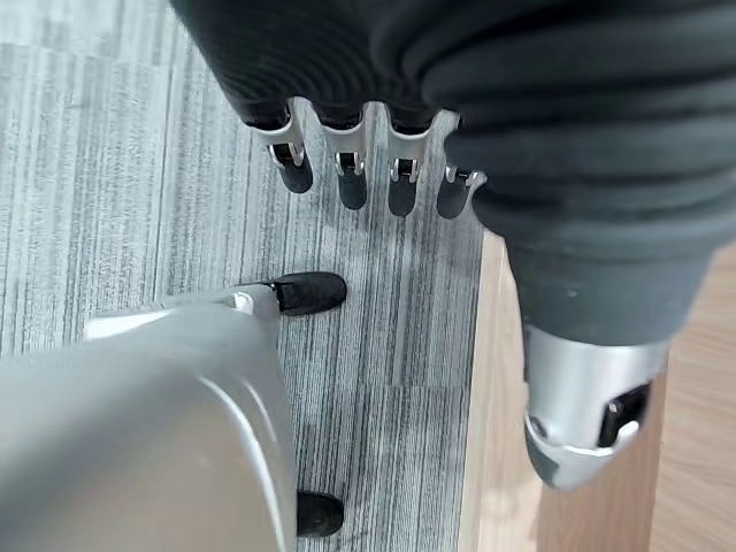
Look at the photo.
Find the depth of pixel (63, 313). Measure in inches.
19.4 in

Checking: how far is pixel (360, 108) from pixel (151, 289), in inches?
19.8 in

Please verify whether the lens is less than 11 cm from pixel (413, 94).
yes

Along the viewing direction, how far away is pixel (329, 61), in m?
0.068 m

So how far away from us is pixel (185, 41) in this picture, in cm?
51.8 cm

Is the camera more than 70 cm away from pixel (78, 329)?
no

